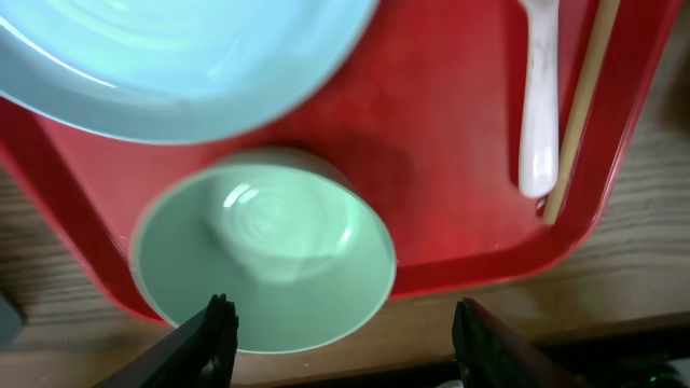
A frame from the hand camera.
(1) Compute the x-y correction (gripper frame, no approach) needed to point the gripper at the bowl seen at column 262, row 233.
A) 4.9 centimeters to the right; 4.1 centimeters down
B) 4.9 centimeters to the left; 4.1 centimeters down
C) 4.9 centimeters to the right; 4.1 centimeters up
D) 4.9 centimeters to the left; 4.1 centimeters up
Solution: B
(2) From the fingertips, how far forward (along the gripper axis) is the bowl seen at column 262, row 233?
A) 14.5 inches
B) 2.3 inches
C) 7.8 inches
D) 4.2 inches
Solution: D
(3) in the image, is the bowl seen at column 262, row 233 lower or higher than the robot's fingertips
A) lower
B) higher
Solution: B
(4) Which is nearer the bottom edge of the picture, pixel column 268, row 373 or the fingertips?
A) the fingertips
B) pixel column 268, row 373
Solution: B
